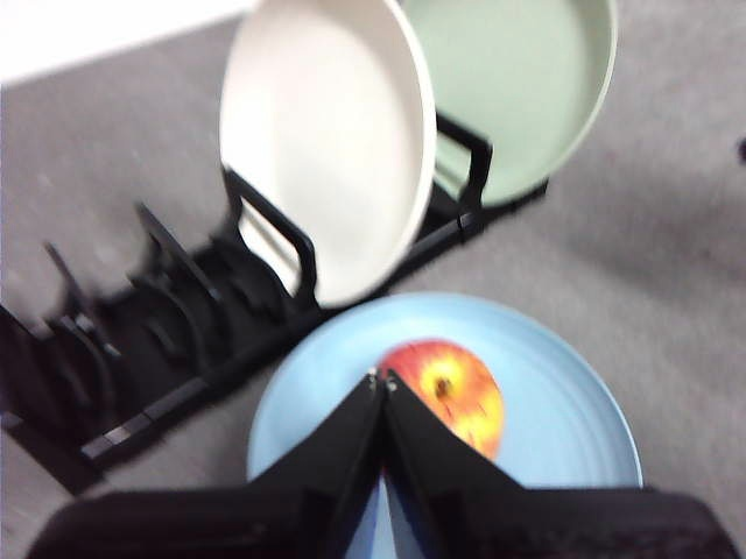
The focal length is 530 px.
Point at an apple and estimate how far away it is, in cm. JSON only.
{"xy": [455, 397], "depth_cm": 25.4}
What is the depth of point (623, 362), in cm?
33.8
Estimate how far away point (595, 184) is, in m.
0.47
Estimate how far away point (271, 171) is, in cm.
39.6
